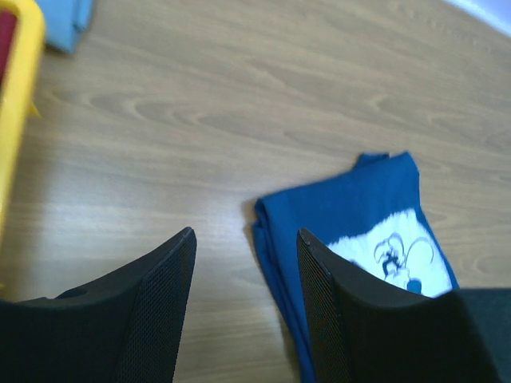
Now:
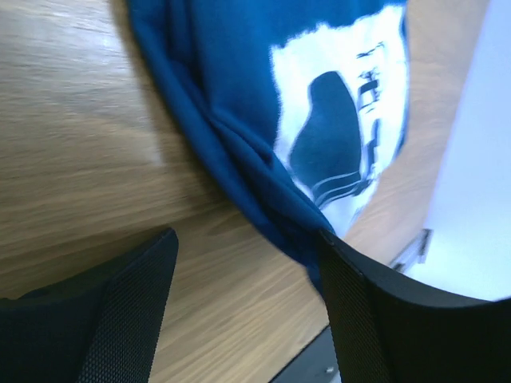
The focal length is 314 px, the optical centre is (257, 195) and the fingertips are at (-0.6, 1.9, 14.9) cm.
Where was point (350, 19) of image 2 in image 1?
[363, 229]
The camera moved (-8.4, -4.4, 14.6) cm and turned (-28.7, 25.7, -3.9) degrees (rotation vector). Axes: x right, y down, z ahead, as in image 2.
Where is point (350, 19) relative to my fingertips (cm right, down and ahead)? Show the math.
In image 1: (363, 229)
Lens distortion: small
Corrected for the turn = (363, 229) rotated by (28.7, -25.7, 3.9) degrees = (221, 67)
Parallax in x = 221 - 350 = -129 px
Pixels from centre = 221 - 257 = -36 px
Depth = (focal length * move right - pixels from centre * move ahead) / parallax = (314 * (-8.4) - (-36) * 14.6) / (-129) = (-2637.6 - (-525.6)) / (-129) = -2112 / (-129) = 16.4 cm
Right of the camera = (x - centre x) * depth / focal length = (350 - 257) * 16.4 / 314 = 4.9 cm
Down from the camera = (y - centre y) * depth / focal length = (19 - 195) * 16.4 / 314 = -9.2 cm
From the fingertips = (right, down, depth) - fingertips = (4.9, -9.2, 16.4) - (-0.6, 1.9, 14.9) = (5.5, -11.1, 1.5) cm
Between the fingers? no
